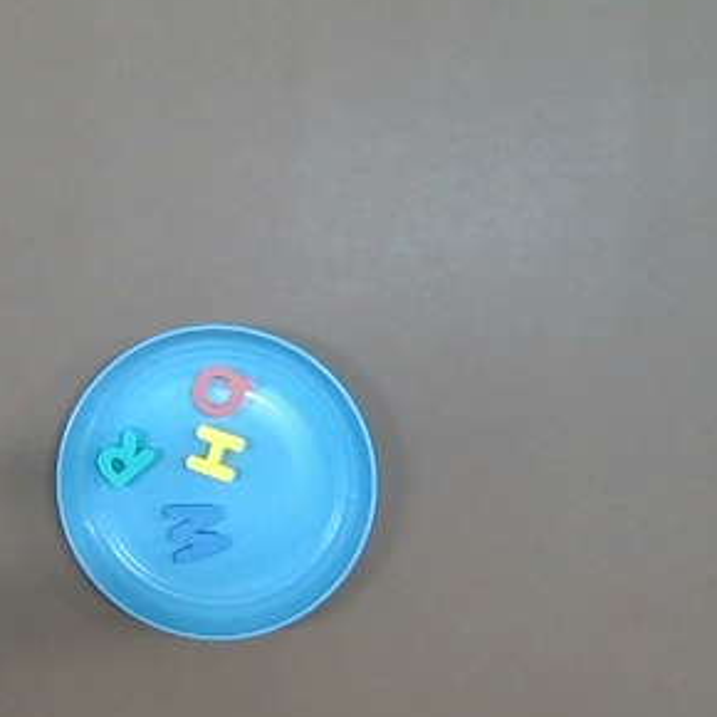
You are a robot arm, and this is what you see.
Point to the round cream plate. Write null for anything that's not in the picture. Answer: null
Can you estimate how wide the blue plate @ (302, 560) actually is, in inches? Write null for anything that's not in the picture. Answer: 7.8
